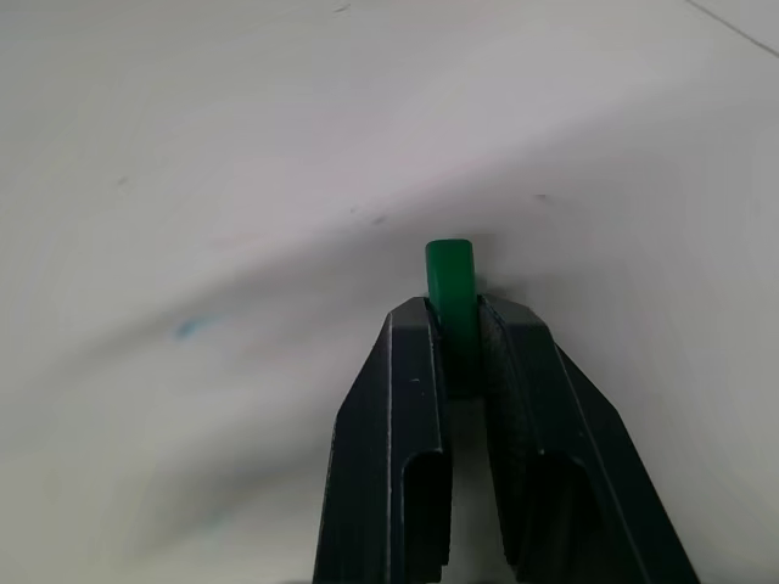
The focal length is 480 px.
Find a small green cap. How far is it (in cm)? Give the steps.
Pixel: (449, 284)
Edges: (448, 240), (462, 393)
Size in the image = sqrt((462 - 448)^2 + (393 - 240)^2) = 154 px
Physical size ≈ 3.1 cm
Depth = focal length * physical size / size in the image = 480 * 3.1 / 154 = 9.7 cm
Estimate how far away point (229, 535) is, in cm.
8.3
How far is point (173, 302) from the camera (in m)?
0.106
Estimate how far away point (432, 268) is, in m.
0.096
